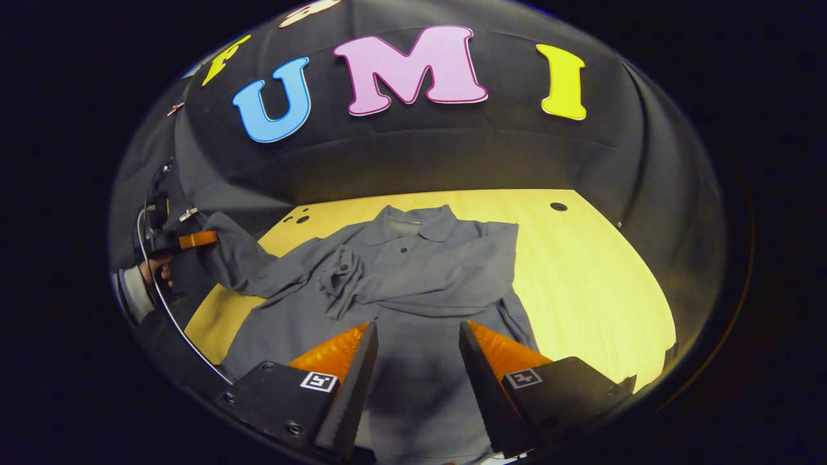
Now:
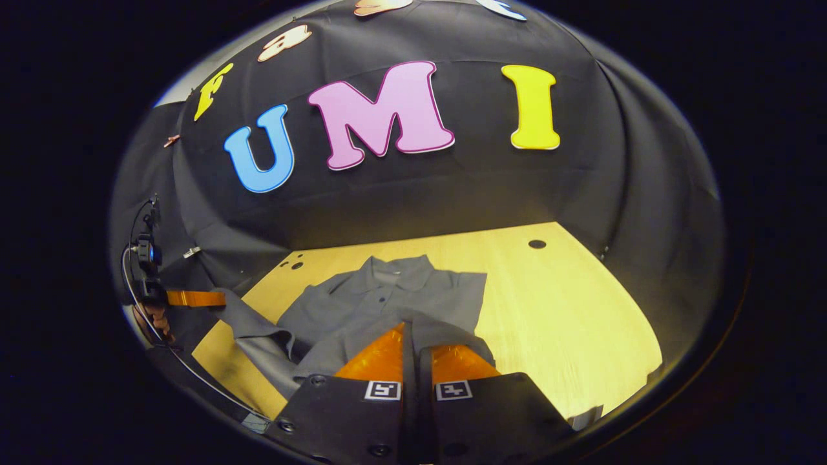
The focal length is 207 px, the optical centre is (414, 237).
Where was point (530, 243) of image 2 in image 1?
[551, 204]
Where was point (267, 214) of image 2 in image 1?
[273, 165]
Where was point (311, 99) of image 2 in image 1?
[337, 51]
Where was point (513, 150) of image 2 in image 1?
[542, 115]
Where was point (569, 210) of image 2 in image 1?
[587, 181]
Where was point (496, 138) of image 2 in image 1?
[527, 101]
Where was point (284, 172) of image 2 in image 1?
[298, 120]
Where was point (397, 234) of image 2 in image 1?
[415, 187]
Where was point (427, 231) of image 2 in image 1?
[447, 186]
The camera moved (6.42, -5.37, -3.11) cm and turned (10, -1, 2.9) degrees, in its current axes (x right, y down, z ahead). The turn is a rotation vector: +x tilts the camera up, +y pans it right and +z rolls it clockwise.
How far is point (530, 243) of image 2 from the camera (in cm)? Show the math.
In image 1: (551, 204)
Lens distortion: too large to triangulate
Depth ≈ 54.1 cm
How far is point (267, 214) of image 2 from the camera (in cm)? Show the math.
In image 1: (273, 165)
Lens distortion: too large to triangulate
Depth ≈ 62.2 cm
